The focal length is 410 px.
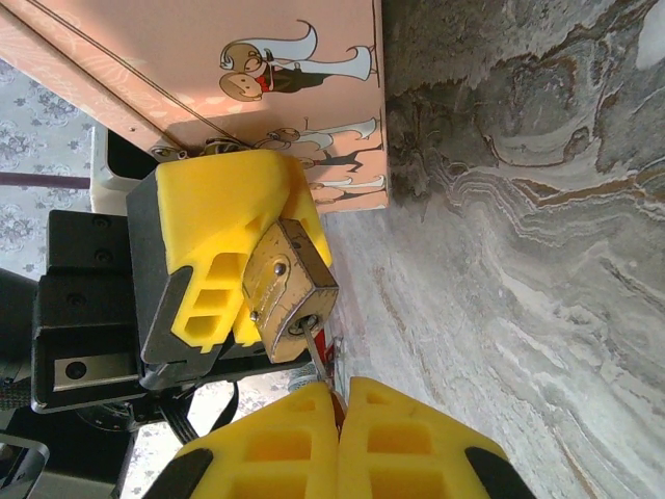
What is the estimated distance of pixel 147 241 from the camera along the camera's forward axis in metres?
0.12

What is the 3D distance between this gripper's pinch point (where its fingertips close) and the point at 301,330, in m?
0.02

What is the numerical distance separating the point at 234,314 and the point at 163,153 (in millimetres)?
55

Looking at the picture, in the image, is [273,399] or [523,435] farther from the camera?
[273,399]

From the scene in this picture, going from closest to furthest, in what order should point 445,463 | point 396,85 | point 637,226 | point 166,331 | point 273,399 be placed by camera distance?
point 445,463 → point 637,226 → point 166,331 → point 396,85 → point 273,399

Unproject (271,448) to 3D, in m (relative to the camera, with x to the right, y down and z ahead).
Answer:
(-0.011, 0.036, 0.072)

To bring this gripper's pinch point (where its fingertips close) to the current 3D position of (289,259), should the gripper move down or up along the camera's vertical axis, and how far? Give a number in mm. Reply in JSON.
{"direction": "up", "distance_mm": 33}

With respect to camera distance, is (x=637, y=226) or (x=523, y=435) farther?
(x=523, y=435)

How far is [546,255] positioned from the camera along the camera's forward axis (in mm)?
120

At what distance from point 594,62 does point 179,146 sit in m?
0.12

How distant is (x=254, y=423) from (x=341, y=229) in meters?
0.33

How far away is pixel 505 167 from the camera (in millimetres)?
138

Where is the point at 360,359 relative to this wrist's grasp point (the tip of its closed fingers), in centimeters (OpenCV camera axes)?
(2.1, 5.7, 24.9)

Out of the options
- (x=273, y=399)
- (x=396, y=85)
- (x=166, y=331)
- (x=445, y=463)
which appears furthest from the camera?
(x=273, y=399)

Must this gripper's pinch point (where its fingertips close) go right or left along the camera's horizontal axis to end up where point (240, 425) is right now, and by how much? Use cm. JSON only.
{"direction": "left", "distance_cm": 1.8}

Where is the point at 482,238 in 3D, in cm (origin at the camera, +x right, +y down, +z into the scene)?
(5.6, -0.4, 15.4)

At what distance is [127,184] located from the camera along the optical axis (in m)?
0.17

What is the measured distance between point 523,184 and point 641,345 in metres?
0.06

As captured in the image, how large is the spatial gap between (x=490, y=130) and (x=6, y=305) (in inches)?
8.55

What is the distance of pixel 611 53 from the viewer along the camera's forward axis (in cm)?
9.6

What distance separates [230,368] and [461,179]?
0.12m

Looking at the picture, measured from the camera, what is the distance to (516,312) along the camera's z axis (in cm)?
13.5

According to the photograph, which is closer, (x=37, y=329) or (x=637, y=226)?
(x=637, y=226)

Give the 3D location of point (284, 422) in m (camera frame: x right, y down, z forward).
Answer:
(-0.009, 0.031, 0.072)

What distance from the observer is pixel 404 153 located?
0.23m

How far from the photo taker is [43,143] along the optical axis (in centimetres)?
56.9

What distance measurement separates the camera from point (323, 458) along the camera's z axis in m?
0.06
